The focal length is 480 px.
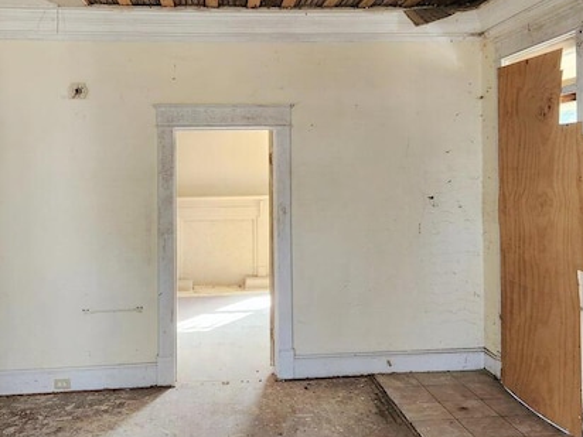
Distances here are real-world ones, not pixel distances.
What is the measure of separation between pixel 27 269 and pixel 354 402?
7.93 ft

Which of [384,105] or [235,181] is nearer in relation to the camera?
[384,105]

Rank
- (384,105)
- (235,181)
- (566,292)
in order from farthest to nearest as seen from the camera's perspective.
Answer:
(235,181) → (384,105) → (566,292)

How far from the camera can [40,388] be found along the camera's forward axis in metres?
3.36

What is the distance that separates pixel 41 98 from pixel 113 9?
81 cm

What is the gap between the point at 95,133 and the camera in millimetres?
3290

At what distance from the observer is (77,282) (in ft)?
11.0

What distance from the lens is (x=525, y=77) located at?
312cm

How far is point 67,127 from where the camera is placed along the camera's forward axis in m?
3.26

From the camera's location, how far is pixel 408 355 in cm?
376

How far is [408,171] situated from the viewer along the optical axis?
3.64 meters

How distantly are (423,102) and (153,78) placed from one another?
6.57ft

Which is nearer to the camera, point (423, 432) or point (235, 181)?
point (423, 432)

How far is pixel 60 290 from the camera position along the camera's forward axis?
132 inches

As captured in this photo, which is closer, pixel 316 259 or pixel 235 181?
pixel 316 259

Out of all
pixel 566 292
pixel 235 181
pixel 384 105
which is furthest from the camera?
pixel 235 181

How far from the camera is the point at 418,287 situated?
373 centimetres

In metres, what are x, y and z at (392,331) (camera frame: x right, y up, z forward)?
(0.75, -0.83, 3.74)

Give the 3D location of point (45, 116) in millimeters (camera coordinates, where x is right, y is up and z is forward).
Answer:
(-1729, 716, 3230)

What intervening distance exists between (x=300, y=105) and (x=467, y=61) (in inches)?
51.8

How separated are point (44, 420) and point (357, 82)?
10.1 feet

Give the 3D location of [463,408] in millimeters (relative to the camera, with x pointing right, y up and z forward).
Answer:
(1079, -1189, 3238)

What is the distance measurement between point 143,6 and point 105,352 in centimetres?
245
